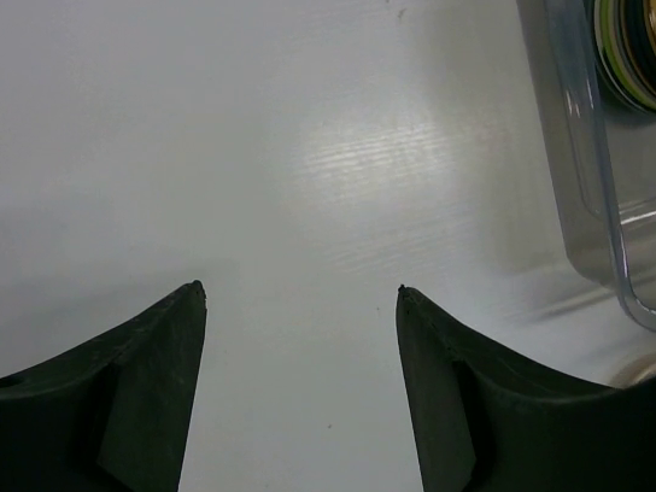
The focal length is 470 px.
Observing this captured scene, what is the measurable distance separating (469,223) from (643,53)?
0.554 feet

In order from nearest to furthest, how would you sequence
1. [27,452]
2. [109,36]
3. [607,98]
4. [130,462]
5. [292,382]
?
[27,452] < [130,462] < [109,36] < [292,382] < [607,98]

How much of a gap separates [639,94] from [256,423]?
38.4 cm

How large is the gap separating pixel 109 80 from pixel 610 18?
357 millimetres

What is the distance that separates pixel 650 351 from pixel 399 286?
0.252 m

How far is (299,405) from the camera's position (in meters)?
0.361

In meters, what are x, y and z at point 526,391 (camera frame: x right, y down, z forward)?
(0.028, 0.021, 0.068)

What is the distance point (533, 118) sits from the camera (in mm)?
377

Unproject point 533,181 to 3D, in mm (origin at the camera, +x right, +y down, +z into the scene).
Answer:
(167, -53, 383)

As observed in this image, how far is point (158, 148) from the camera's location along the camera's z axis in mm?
320

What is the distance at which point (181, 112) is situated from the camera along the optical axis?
320 mm

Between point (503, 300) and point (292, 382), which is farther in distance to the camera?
point (503, 300)

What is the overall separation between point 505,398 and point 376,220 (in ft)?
0.974

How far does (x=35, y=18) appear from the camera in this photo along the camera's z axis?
0.969 feet

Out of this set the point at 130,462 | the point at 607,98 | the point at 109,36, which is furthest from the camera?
the point at 607,98

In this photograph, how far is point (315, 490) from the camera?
372 millimetres

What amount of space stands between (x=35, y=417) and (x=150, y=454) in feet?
0.150

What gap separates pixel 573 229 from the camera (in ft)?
1.301

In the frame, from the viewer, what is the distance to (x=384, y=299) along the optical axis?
0.366m

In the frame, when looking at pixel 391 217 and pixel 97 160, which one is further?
pixel 391 217

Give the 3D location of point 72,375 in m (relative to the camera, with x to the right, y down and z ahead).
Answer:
(-0.043, 0.022, 0.079)

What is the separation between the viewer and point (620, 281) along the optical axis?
31.0 cm
